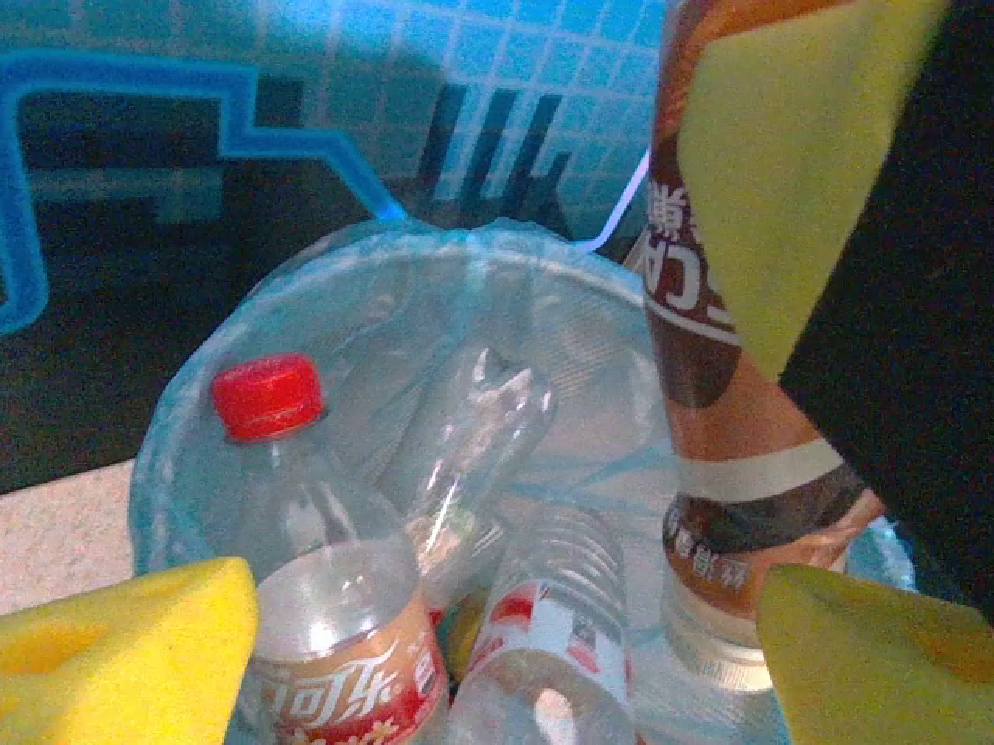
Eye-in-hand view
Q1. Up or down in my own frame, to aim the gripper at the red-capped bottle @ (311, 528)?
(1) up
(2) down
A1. 2

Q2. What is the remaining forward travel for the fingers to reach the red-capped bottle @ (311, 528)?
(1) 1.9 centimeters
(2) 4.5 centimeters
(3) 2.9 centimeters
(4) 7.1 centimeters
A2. 4

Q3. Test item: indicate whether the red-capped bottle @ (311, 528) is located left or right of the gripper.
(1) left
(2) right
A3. 1

